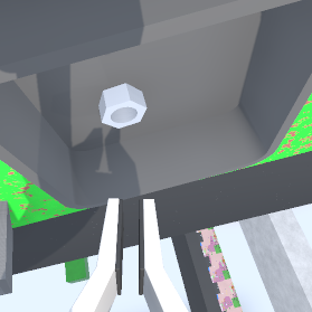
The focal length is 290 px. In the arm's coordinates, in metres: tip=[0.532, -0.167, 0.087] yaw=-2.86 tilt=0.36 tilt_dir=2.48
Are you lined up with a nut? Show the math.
Nut: pixel (120, 100)
Going straight down, the gripper lands at: (101, 71)
Offset right in the picture ≈ 0.008 m
Offset up in the picture ≈ -0.014 m
Picture right, in the arm's axes = (cos(yaw), sin(yaw)) = (cos(-2.86), sin(-2.86)) = (-0.961, -0.278)
Picture up, in the arm's axes = (-sin(yaw), cos(yaw)) = (0.278, -0.961)
Move = offset right × picture right + offset up × picture up = 0.008 × (-0.961, -0.278) + (-0.014) × (0.278, -0.961) = (-0.012, 0.011) m
Target = tip + move = (0.532, -0.167) + (-0.012, 0.011) = (0.520, -0.156) m
Length of the move = √((-0.012)² + 0.011²) = 0.016 m
Lined up (within 0.02 m)? 0.016 < 0.02, so yes
